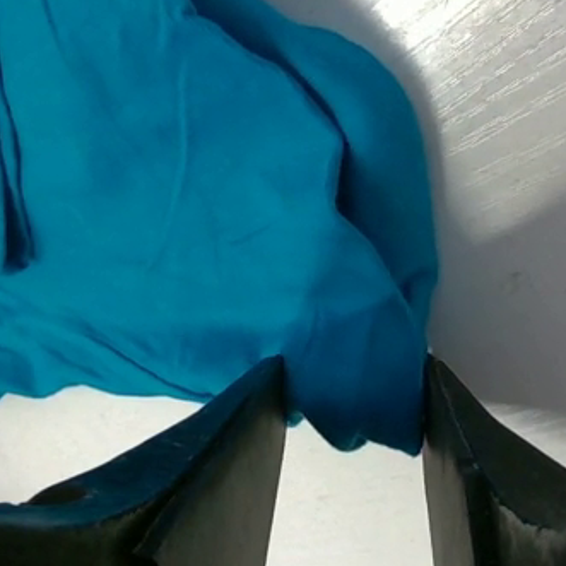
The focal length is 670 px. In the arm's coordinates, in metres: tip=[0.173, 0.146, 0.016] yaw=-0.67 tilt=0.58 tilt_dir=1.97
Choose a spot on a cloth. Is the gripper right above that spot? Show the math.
Cloth: at (123, 159)
Spot straight below the gripper: (352, 375)
Error right in the image ≈ -0.062 m
Error up in the image ≈ 0.038 m
Image right, in the arm's axes = (cos(yaw), sin(yaw)) = (cos(-0.67), sin(-0.67)) = (0.784, -0.621)
Image up, in the arm's axes = (-sin(yaw), cos(yaw)) = (0.621, 0.784)
Move = error right × image right + error up × image up = -0.062 × (0.784, -0.621) + 0.038 × (0.621, 0.784) = (-0.025, 0.068) m
Target = tip + move = (0.173, 0.146) + (-0.025, 0.068) = (0.148, 0.214) m
Length of the move = √((-0.025)² + 0.068²) = 0.072 m
Lined up (within 0.02 m)? 0.072 ≥ 0.02, so no
